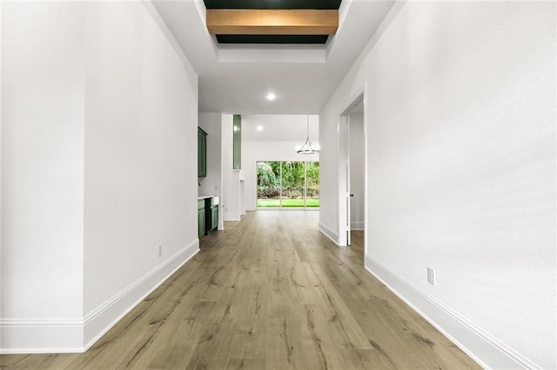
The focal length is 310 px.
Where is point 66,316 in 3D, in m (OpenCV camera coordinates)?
(-1.24, 0.77, 1.81)

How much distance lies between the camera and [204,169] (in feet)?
22.1

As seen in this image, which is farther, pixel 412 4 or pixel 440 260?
pixel 412 4

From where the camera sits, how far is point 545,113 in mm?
1312

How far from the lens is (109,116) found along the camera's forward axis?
2111mm

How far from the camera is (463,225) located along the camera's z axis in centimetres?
184

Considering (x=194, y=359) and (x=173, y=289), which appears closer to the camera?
(x=194, y=359)

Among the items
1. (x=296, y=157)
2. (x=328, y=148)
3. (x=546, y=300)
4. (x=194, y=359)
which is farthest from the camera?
(x=296, y=157)

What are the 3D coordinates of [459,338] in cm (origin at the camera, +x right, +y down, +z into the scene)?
(109, 92, 186)

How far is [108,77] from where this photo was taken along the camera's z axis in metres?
2.11

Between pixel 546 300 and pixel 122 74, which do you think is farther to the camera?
pixel 122 74

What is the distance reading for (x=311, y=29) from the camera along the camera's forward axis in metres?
3.43

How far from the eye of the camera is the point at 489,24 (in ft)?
5.34

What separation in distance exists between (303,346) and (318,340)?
13 cm

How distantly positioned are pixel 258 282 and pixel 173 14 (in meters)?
2.76

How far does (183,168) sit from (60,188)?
2.10 meters

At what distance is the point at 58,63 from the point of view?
1822 millimetres

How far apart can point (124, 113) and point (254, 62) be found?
226 centimetres

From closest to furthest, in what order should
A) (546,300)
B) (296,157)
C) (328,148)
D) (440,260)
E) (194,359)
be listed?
(546,300) < (194,359) < (440,260) < (328,148) < (296,157)

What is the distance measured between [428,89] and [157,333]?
252 cm

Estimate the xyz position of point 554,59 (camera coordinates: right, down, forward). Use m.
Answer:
(1.13, -0.51, 1.27)

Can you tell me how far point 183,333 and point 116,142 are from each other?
1389 millimetres

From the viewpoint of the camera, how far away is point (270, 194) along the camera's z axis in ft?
43.5
